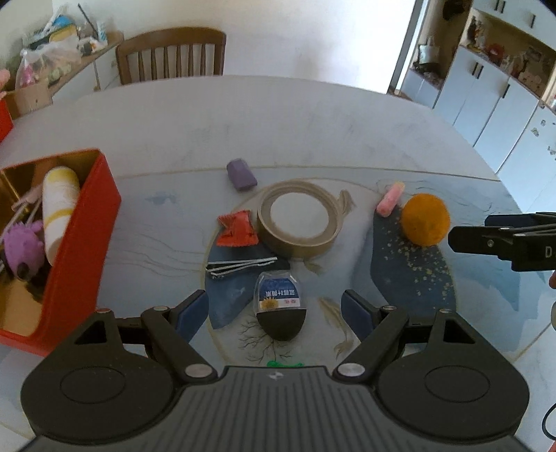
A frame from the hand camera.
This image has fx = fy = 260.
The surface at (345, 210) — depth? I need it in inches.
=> 10.5 in
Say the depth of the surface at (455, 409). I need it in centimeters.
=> 3.6 cm
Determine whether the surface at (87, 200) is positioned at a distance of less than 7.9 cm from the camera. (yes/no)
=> no
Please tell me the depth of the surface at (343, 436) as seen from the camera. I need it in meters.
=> 0.037 m
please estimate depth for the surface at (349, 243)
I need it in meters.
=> 0.240 m
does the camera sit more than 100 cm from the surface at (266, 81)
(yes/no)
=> no
